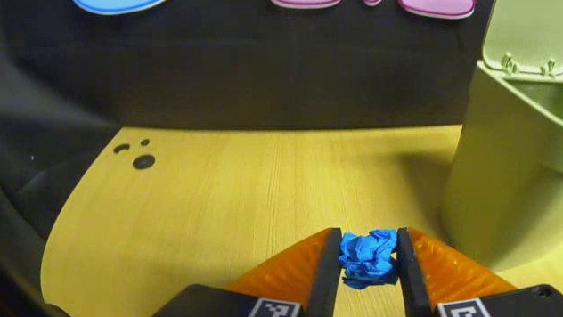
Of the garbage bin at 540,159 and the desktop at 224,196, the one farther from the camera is the desktop.
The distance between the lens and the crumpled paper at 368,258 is 120 mm.
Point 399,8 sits 366 mm from the camera.
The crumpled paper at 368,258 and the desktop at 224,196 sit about 393 mm from each other.
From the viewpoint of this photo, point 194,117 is 577 mm away.
